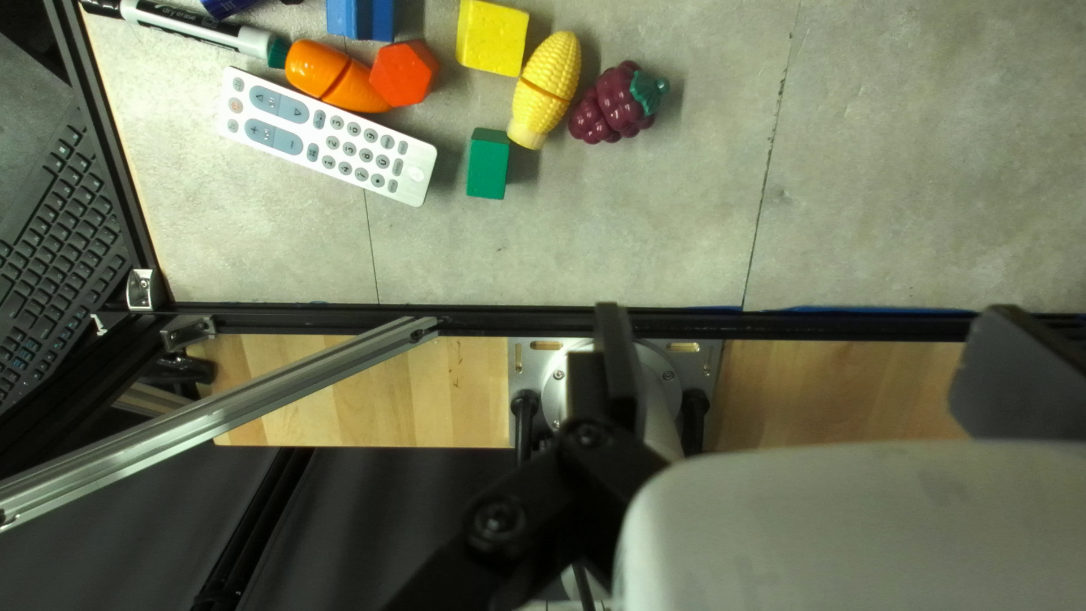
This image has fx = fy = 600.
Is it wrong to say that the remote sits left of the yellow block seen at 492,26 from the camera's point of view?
no
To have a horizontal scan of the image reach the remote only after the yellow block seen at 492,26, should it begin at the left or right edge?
right
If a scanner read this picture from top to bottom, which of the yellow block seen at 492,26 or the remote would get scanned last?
the remote
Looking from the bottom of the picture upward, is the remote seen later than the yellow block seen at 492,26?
no
